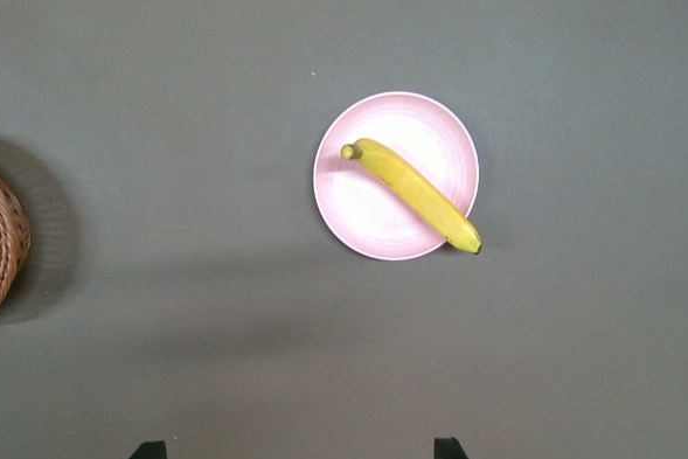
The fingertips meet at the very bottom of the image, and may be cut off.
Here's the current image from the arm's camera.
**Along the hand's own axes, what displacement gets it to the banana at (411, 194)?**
10.7 cm right, then 11.8 cm up, then 37.2 cm forward

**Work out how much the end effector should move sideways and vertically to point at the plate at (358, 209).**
4.8 cm right, then 10.3 cm up

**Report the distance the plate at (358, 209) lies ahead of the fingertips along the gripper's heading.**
41.3 cm

